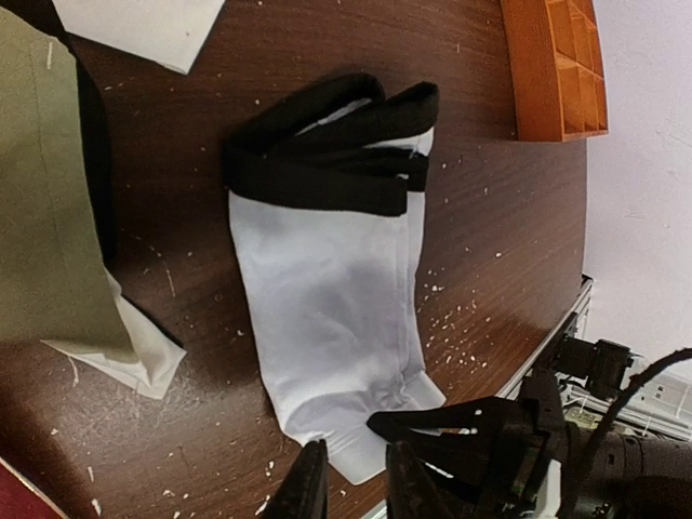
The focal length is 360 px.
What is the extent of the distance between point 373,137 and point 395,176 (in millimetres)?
25

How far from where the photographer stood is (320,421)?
18.9 centimetres

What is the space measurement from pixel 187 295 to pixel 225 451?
3.58 inches

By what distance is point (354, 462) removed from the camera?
18.3cm

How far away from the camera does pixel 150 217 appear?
0.434 ft

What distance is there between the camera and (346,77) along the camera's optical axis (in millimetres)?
177

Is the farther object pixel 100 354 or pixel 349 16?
pixel 349 16

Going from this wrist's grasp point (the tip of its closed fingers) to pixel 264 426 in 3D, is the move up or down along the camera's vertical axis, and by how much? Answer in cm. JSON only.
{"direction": "down", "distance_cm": 3.6}

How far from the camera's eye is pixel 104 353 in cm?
10.4

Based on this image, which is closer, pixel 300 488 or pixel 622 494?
pixel 300 488

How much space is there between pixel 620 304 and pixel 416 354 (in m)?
0.67

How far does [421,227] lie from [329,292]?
0.07 m

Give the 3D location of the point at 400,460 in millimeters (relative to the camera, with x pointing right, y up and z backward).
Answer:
(11, -47, -81)

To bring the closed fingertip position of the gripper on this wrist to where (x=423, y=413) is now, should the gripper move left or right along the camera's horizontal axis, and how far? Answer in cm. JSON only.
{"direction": "right", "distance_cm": 3.9}

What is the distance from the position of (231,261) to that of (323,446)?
99 mm

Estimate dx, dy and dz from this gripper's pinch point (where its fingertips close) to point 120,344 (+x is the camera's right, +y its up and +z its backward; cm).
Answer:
(-8.0, 2.7, -1.0)

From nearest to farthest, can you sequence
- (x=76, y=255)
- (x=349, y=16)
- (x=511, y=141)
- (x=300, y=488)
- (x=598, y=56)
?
(x=300, y=488) < (x=76, y=255) < (x=349, y=16) < (x=511, y=141) < (x=598, y=56)

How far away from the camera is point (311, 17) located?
0.16 metres

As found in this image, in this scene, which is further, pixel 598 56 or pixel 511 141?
pixel 598 56

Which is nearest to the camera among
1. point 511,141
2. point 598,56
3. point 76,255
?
point 76,255

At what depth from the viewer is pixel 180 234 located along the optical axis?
14.2cm

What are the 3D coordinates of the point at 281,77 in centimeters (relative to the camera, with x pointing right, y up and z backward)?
(-3.6, 9.4, -15.8)

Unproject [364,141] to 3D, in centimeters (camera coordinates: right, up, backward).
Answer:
(0.4, 6.6, -17.9)

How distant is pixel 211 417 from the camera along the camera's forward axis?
16.5 centimetres

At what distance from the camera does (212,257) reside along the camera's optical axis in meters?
0.15

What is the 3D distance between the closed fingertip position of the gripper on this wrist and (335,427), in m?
0.10

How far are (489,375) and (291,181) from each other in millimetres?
321
